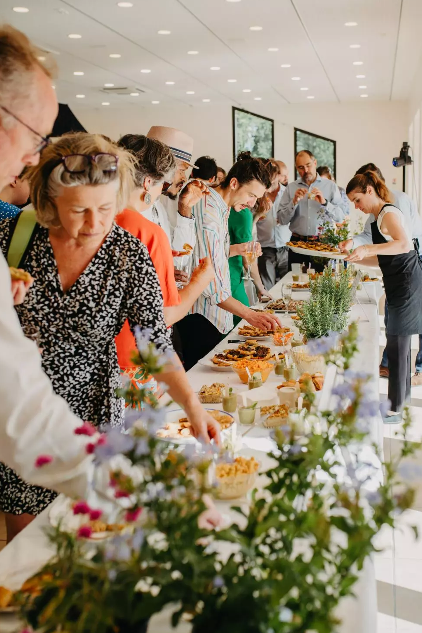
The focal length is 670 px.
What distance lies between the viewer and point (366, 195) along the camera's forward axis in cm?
432

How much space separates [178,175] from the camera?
11.8ft

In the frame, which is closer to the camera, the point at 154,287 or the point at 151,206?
the point at 154,287

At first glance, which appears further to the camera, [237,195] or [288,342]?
[237,195]

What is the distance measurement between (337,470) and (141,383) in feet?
2.39

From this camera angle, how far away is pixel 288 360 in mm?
2520

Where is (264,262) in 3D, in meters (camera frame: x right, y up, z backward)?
(0.64, 0.64, -8.04)

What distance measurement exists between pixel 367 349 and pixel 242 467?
1.72 meters

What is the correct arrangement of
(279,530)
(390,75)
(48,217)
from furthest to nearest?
1. (390,75)
2. (48,217)
3. (279,530)

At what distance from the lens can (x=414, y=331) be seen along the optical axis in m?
4.45

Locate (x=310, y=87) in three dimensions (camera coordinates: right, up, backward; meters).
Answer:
(1.90, 4.36, -12.83)

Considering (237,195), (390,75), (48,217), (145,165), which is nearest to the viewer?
(48,217)

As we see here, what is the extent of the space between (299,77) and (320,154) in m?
4.26

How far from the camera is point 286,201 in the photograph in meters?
7.75

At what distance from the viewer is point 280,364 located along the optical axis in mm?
2582

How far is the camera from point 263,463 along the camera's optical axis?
1.68 metres

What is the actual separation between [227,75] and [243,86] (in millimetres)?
1297

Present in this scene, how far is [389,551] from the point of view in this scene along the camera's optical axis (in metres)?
2.80

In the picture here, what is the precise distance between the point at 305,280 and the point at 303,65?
637cm

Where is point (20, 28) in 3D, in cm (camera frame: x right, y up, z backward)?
(-217, 329, -773)

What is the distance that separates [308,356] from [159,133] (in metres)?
1.71

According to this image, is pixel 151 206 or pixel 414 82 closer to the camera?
pixel 151 206

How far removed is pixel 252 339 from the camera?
10.7ft
